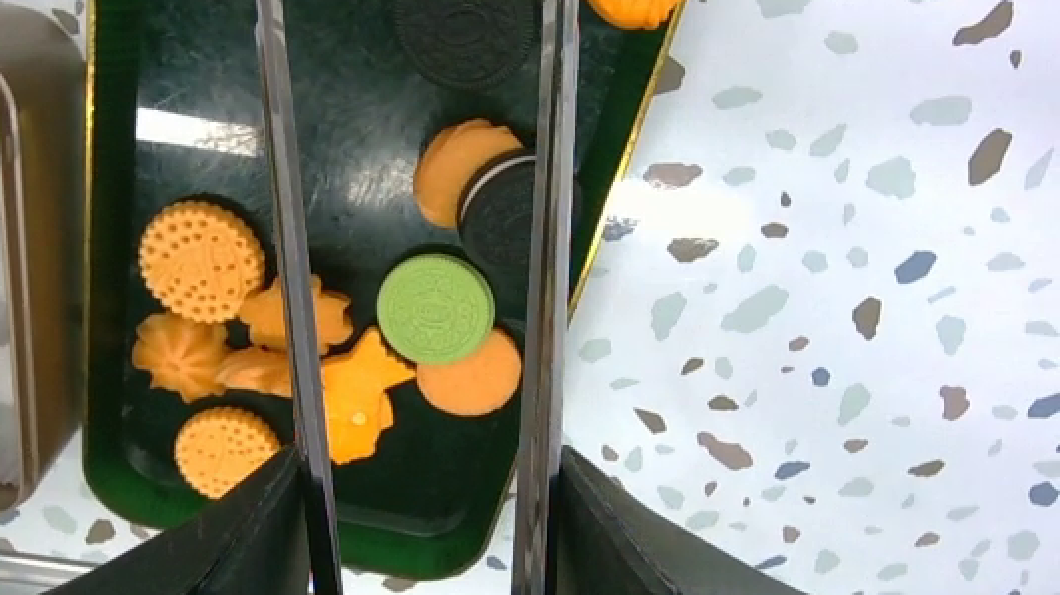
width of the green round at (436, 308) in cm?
4.5 centimetres
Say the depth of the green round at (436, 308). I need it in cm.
30.2 centimetres
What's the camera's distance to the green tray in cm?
27.0 centimetres
